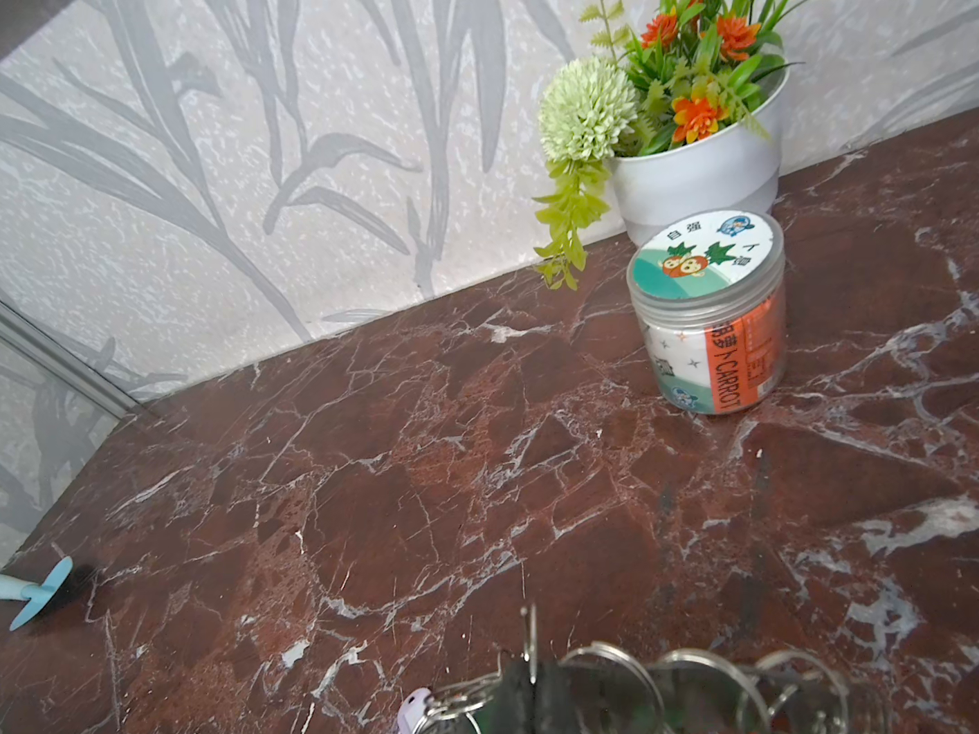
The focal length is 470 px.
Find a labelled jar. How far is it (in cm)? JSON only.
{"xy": [707, 272], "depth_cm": 25.3}
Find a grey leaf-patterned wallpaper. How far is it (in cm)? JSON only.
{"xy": [209, 177], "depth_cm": 52.2}
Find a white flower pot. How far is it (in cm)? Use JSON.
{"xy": [717, 174], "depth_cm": 29.5}
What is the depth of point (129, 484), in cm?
58.2
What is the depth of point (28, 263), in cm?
61.5
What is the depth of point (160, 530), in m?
0.485
